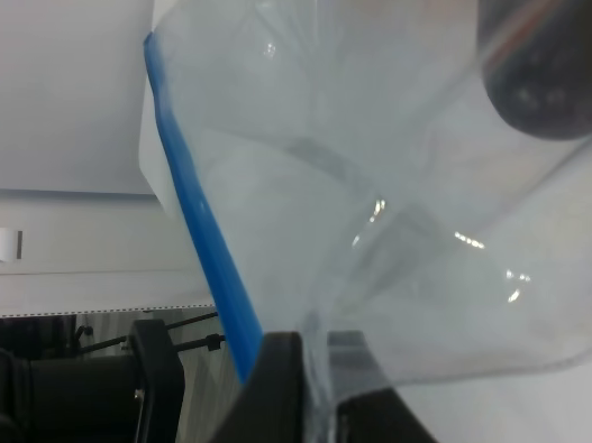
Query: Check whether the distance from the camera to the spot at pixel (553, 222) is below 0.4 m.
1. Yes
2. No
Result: 1
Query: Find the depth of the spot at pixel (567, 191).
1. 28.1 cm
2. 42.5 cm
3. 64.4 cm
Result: 1
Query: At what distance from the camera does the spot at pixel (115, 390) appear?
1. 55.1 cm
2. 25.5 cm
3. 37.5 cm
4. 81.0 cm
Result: 1
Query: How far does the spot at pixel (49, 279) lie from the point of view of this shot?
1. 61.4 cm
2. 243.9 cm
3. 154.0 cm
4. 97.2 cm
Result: 3
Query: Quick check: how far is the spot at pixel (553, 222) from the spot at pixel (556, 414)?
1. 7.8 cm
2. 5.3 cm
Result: 1
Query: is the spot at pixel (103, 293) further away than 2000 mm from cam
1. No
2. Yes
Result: 1
